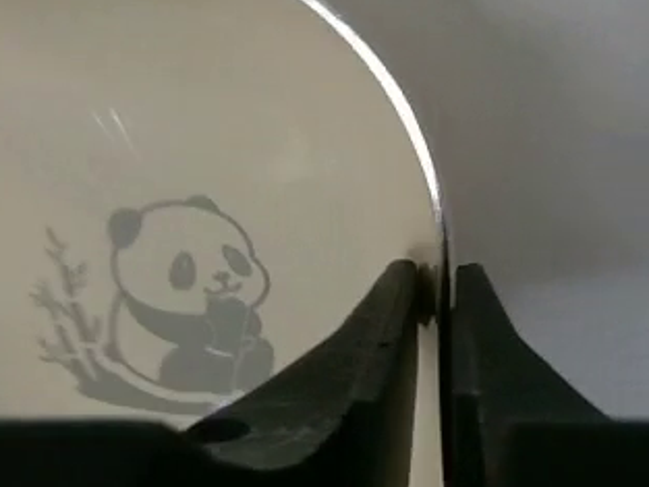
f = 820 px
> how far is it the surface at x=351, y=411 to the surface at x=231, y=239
about 3.3 inches
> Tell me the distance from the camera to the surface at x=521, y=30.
about 5.4 inches
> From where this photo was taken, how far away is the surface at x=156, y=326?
about 6.8 inches
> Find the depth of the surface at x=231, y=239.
about 6.4 inches
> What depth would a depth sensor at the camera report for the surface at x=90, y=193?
about 6.6 inches
